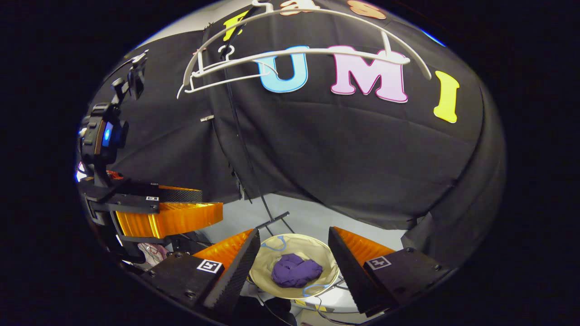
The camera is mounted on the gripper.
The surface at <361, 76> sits 41.2 centimeters from the camera.
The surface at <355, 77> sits 42.8 centimeters from the camera.
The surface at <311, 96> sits 57.0 centimeters from the camera.
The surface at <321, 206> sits 107.2 centimeters from the camera.
